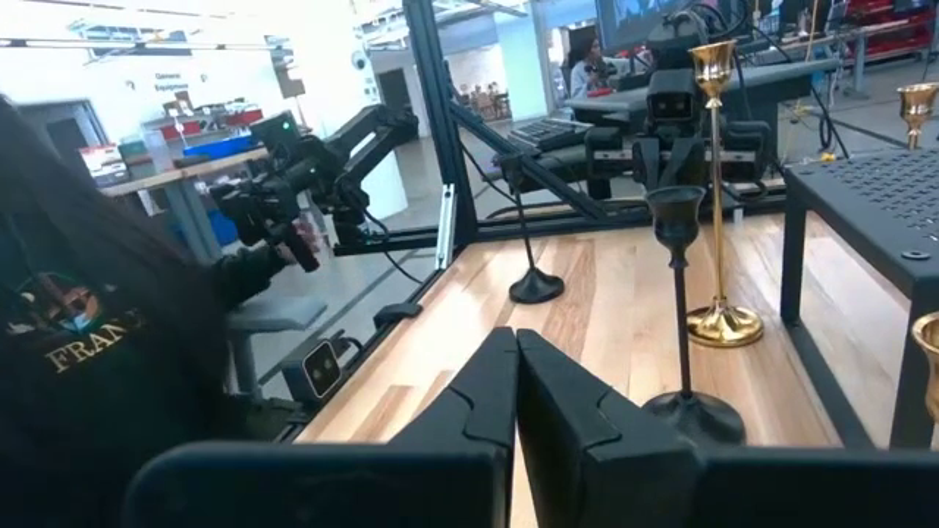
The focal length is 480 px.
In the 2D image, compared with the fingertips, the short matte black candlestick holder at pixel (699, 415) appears lower.
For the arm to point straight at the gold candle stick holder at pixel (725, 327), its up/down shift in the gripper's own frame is 14 cm down.
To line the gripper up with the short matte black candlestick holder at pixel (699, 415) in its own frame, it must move 14 cm down.
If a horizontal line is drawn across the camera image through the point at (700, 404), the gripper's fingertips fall above it.
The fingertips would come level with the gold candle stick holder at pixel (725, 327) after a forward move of 27 cm.
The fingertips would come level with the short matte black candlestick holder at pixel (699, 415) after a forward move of 16 cm.
